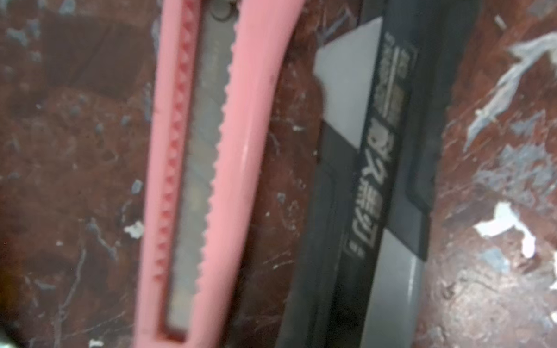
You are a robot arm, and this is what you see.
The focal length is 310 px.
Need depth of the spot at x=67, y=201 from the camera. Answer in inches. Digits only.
4.2
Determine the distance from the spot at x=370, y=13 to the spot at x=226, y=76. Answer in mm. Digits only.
40
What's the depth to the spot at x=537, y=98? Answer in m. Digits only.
0.073
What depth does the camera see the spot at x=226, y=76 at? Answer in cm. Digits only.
9.0
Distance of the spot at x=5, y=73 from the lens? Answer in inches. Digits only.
4.2
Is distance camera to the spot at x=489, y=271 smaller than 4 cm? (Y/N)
N
